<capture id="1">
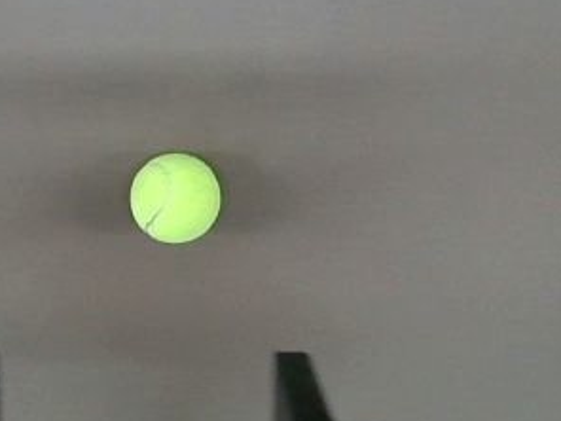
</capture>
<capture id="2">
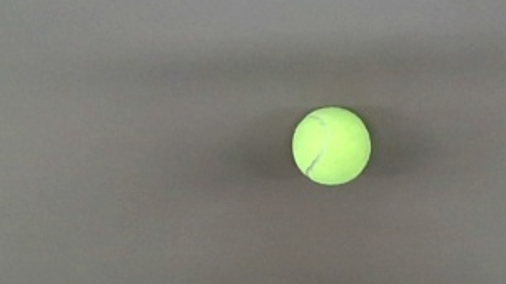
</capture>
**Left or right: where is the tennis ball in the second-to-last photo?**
left

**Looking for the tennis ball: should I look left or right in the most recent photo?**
right

